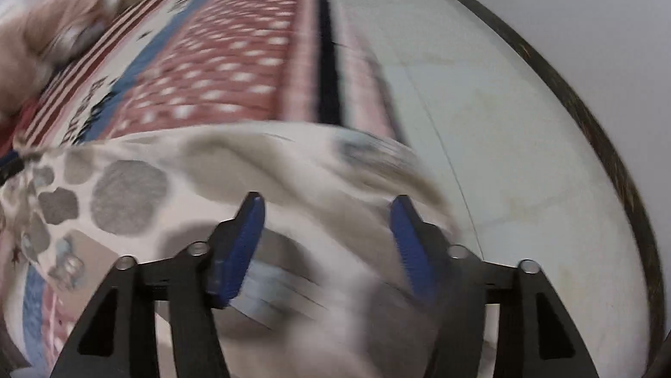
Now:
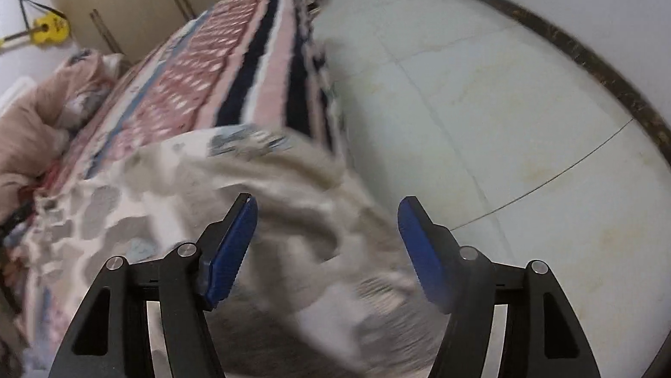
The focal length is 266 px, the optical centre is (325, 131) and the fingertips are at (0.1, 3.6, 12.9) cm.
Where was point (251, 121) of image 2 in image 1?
[364, 127]
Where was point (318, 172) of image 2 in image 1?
[436, 192]
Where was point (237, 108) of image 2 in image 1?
[335, 105]
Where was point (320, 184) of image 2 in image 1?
[432, 202]
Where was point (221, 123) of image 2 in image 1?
[326, 120]
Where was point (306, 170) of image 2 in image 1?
[425, 190]
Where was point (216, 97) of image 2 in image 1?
[302, 82]
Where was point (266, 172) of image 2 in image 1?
[399, 190]
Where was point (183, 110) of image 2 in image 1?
[250, 85]
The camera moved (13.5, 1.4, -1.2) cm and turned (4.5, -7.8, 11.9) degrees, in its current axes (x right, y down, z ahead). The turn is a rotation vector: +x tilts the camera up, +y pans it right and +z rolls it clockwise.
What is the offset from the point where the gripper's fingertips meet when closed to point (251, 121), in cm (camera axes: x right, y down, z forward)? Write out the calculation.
Match in image 1: (364, 127)
Lens distortion: small
Corrected for the turn = (364, 127) rotated by (-4.5, 7.8, -11.9) degrees = (402, 136)
Shift in x = 402 − 251 = 151 px
Pixels from centre = 402 − 325 = 77 px
Depth = (focal length × move right − pixels from centre × move ahead) / shift = (266 × 13.5 − 77 × (-1.2)) / 151 = (3591 − (-92.4)) / 151 = 3683.4 / 151 = 24.4 cm
Right of the camera ≈ -7.0 cm
Down from the camera ≈ -1.0 cm
Offset = (right, down, depth) − fingertips = (-7.0, -1.0, 24.4) − (0.1, 3.6, 12.9) = (-7.1, -4.6, 11.5) cm
Would closing now pinch that exact spot? no
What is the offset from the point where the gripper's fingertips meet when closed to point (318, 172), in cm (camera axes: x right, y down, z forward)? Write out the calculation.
Match in image 1: (436, 192)
Lens distortion: too large to triangulate
Estimated depth ≈ 18.3 cm
Right of the camera = (x − centre x) × depth / focal length = (318 − 325) × 18.3 / 266 = -0.5 cm
Down from the camera = (y − centre y) × depth / focal length = (172 − 131) × 18.3 / 266 = 2.8 cm
Offset = (right, down, depth) − fingertips = (-0.5, 2.8, 18.3) − (0.1, 3.6, 12.9) = (-0.6, -0.8, 5.4) cm
Would closing now pinch that exact spot? no
